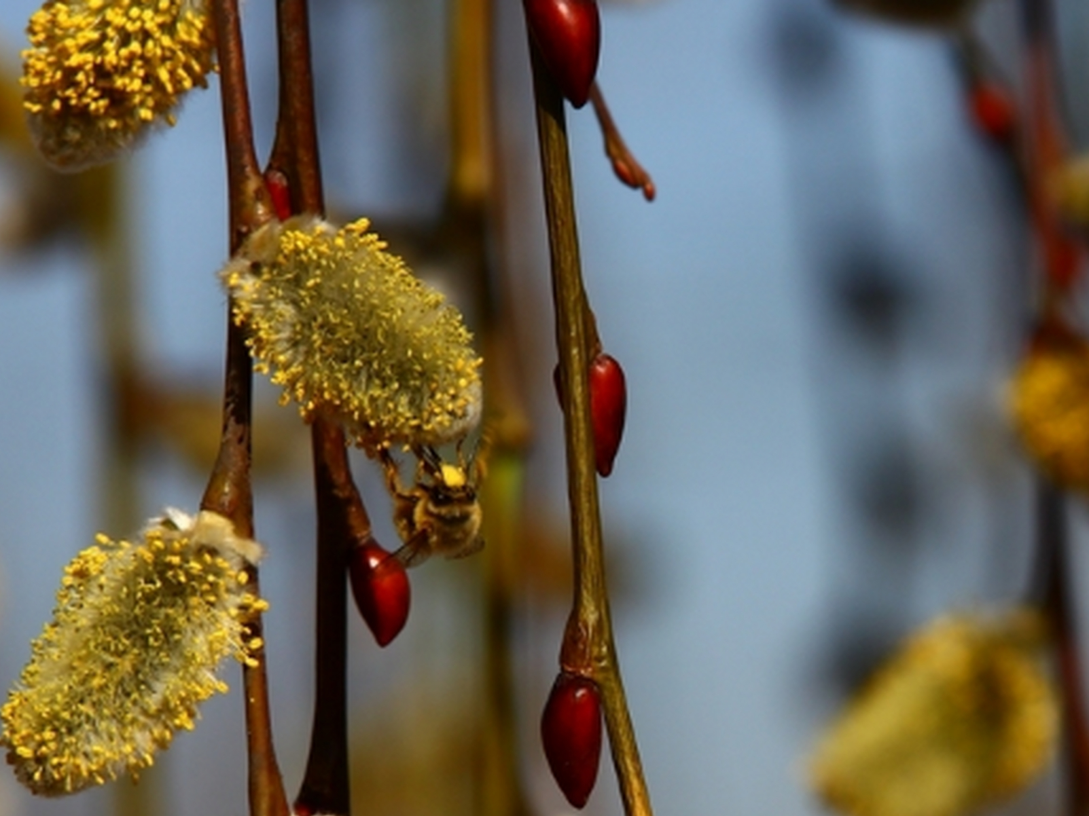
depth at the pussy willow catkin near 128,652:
195 millimeters
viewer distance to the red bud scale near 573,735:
193 millimeters
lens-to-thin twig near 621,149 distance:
220 millimeters
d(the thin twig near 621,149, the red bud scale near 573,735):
52 millimeters
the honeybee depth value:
202 millimeters
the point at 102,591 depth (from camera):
196 millimeters
